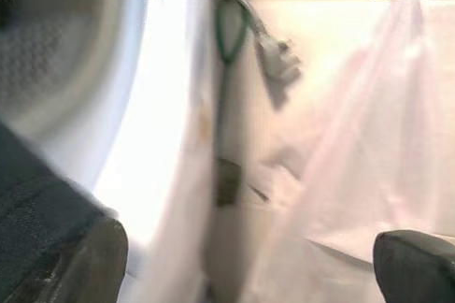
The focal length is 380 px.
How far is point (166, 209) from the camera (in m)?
0.30
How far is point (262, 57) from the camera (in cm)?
41.8
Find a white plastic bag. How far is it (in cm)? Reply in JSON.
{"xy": [311, 299], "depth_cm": 53.1}
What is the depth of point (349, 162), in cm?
43.4
